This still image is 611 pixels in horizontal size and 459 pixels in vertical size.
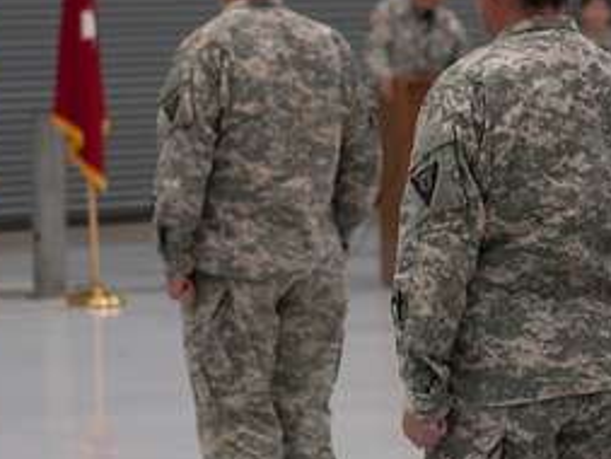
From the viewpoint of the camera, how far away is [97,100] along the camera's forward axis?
49.7ft

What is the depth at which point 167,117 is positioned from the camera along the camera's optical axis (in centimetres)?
716

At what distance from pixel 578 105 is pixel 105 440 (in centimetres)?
588

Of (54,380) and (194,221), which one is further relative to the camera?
(54,380)

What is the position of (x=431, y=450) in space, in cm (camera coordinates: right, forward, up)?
(23, 487, -41)

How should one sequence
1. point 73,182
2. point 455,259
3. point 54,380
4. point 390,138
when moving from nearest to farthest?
point 455,259 → point 54,380 → point 390,138 → point 73,182

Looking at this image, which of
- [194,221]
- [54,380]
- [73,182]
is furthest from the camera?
[73,182]

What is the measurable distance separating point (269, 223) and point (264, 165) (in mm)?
158

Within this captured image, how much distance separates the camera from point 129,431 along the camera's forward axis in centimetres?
1068

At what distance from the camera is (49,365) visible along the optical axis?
12591 millimetres

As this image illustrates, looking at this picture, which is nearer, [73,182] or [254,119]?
[254,119]

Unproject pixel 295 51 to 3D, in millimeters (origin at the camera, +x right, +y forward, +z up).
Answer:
(-27, 7239, 485)

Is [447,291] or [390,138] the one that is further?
[390,138]

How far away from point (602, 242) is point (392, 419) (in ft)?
19.6

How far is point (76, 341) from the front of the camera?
13.4m

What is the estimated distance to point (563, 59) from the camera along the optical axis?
4.84m

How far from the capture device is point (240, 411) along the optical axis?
23.5ft

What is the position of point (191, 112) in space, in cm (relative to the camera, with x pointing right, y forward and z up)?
(-30, 710, 31)

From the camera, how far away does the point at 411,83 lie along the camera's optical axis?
594 inches

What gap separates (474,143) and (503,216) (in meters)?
0.15

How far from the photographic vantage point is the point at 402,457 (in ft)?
32.4

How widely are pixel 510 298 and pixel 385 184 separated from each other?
10398 mm

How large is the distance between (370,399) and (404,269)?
659cm
